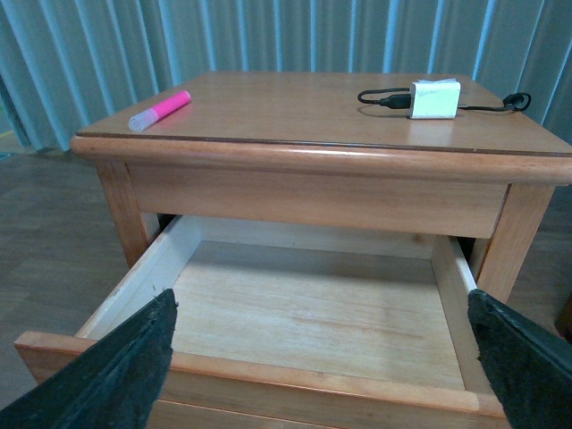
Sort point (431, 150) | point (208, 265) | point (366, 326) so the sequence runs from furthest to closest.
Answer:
1. point (208, 265)
2. point (366, 326)
3. point (431, 150)

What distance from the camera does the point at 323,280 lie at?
459 millimetres

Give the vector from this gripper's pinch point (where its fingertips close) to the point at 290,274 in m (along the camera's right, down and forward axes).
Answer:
(-0.003, 0.051, 0.368)

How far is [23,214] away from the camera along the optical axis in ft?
4.00

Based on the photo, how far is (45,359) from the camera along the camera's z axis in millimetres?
259

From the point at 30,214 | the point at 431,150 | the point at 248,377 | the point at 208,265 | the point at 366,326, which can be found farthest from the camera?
the point at 30,214

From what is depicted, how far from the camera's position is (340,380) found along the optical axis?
0.739 feet

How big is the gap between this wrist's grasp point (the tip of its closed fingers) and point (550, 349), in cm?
5.5

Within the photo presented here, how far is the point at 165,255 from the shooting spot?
0.43 metres

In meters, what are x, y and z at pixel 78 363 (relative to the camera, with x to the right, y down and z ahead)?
(-0.041, 0.029, 0.070)

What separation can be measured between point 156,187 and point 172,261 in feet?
0.37

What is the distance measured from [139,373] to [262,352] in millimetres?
306

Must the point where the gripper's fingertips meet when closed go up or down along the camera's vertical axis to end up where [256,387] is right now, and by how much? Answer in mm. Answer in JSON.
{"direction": "down", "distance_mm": 87}

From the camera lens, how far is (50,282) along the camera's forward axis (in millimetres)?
918

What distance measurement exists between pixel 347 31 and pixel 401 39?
0.19 metres

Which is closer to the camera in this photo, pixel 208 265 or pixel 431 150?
pixel 431 150

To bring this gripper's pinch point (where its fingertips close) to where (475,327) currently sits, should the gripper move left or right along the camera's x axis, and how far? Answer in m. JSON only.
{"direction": "right", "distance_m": 0.044}

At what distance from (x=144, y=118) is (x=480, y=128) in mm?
339

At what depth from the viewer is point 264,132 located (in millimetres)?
349

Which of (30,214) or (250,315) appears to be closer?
(250,315)

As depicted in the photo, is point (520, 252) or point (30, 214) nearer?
point (520, 252)

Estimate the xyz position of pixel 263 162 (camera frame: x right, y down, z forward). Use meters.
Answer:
(-0.022, -0.052, 0.327)

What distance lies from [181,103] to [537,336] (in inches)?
17.39

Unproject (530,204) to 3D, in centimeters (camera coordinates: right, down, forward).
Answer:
(22.1, -1.3, 32.0)

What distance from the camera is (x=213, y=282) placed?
0.46 metres

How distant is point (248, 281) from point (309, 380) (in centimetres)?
24.4

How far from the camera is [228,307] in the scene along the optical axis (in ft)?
1.38
